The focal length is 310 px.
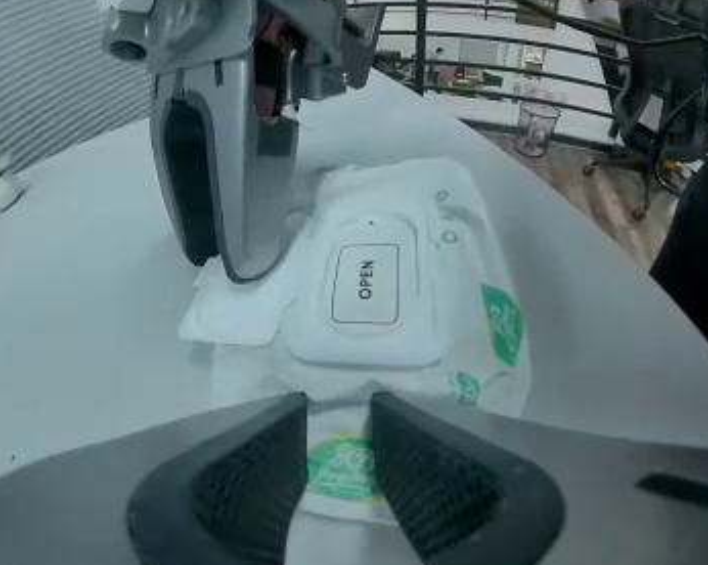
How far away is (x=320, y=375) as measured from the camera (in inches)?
4.63

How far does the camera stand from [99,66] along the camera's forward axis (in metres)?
0.62

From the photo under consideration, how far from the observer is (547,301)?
16.5 centimetres

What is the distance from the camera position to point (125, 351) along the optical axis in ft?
0.51

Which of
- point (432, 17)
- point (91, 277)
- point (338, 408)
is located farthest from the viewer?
point (432, 17)

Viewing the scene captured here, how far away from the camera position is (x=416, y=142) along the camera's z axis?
0.935 feet

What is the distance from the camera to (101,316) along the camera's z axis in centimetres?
17.1

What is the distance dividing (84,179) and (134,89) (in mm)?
814

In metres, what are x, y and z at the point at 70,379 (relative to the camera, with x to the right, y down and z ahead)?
(-0.167, 0.065, 0.143)

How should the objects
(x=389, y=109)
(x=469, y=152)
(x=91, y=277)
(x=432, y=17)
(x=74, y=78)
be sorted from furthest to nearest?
(x=432, y=17) → (x=74, y=78) → (x=389, y=109) → (x=469, y=152) → (x=91, y=277)

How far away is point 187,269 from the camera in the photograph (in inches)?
7.63

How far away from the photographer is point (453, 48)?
1.79m

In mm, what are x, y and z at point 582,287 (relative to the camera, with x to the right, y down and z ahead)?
(141, 7, 169)

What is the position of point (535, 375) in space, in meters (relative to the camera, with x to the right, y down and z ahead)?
(0.089, 0.048, 0.141)

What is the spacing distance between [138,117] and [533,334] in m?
1.23

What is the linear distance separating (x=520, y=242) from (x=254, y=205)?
0.17m

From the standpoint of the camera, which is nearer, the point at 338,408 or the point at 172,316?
the point at 338,408

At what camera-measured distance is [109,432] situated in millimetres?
127

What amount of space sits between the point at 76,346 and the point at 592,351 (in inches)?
11.92

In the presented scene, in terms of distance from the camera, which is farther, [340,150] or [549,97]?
[549,97]

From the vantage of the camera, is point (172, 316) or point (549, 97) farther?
point (549, 97)

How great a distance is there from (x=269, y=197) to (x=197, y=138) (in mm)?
65

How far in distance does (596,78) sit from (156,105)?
105.59 inches
